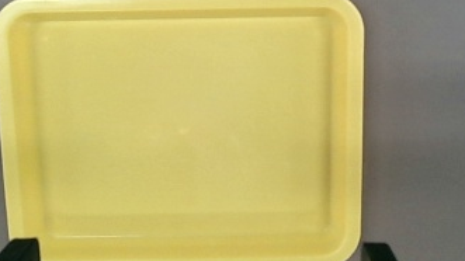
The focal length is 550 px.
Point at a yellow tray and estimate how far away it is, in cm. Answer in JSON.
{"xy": [180, 129], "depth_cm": 52.7}
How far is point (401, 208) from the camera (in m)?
0.540
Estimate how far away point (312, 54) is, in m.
0.518
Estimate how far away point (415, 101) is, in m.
0.525
